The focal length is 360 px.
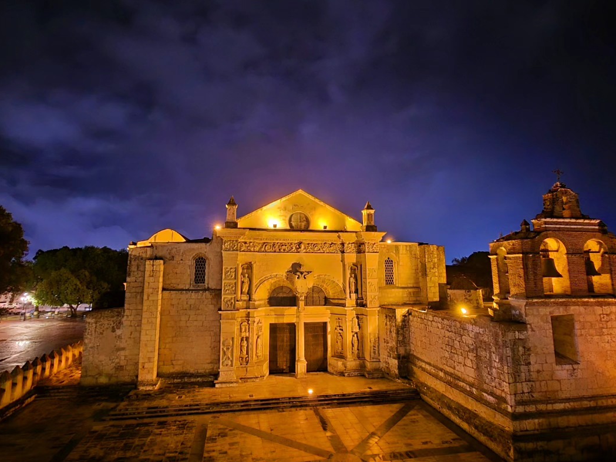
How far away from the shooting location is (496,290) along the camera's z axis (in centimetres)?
1521

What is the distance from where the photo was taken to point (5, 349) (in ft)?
97.2

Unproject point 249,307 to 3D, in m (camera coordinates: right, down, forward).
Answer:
(-3.21, 4.16, 19.92)

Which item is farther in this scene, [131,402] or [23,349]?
[23,349]

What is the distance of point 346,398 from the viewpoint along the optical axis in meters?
17.4

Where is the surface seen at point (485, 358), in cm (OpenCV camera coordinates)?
(634, 458, 1350)

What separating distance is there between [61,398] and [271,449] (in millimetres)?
11501

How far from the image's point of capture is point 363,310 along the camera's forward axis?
2077 cm

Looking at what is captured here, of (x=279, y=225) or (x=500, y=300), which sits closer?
(x=500, y=300)

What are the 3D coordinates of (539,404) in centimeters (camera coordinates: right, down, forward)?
(757, 569, 1245)

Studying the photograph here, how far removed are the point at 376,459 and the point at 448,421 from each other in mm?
4617

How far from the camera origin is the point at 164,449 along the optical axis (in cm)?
1291

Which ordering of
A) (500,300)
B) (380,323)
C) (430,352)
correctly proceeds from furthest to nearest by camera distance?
1. (380,323)
2. (430,352)
3. (500,300)

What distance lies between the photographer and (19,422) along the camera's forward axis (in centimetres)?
1496

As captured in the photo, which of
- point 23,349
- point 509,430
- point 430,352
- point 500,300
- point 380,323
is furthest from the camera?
point 23,349

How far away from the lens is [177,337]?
19.5 metres

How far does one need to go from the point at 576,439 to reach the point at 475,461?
3388 mm

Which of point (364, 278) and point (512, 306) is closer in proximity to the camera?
point (512, 306)

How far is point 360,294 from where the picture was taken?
69.3 ft

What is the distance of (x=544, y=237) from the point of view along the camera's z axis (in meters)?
13.2

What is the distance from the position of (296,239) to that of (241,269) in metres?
3.49

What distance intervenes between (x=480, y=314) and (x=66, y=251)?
49478mm

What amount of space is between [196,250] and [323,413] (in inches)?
410
